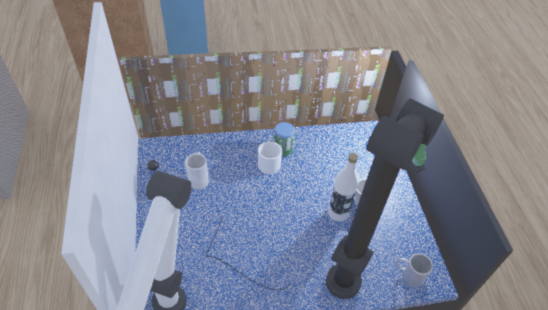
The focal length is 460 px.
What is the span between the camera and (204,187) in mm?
1675

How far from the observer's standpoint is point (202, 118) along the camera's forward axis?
1979mm

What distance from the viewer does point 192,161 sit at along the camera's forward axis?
65.06 inches

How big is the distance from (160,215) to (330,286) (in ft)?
1.939

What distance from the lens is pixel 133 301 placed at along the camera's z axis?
3.438 feet

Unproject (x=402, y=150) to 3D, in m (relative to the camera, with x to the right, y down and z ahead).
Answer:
(0.263, -0.009, 0.936)

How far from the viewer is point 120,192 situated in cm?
137.0

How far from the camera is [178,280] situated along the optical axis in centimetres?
127.2

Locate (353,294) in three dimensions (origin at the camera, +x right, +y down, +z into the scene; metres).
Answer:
(0.245, 0.429, 1.390)

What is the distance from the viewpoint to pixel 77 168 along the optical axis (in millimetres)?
1005

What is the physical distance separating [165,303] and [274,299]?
12.56 inches

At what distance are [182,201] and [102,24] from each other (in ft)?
1.987

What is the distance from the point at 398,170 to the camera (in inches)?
39.72
